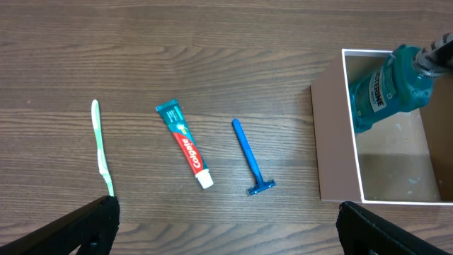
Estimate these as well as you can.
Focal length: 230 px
### The toothpaste tube located at column 168, row 110 is on the left or the right of the end effector? Reply in plain English.
Aligning the TCP with the toothpaste tube located at column 168, row 110 requires a shift to the left.

### Where does the green toothbrush located at column 104, row 173 sit, left or right, with respect to the gripper? Reply in plain English.
For alignment with the green toothbrush located at column 104, row 173, the direction of travel is left.

### need to line the fingers up with the blue Listerine bottle located at column 393, row 91, which way, left or right? Reply in plain English.
The lateral correction needed for the blue Listerine bottle located at column 393, row 91 is to the right.

### The blue razor located at column 263, row 185 sideways from the fingers: how far, in m? Reply in plain English.
The lateral move that lines the hand up with the blue razor located at column 263, row 185 is 0.052 m to the right.

